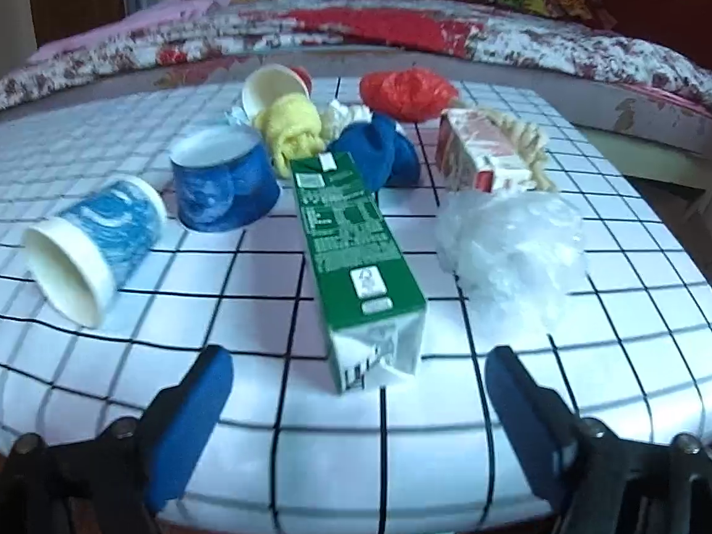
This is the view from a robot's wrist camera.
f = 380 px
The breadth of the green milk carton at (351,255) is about 3.6cm.
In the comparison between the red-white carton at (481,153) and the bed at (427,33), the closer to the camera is the red-white carton.
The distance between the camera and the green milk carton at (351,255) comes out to 15.2cm.
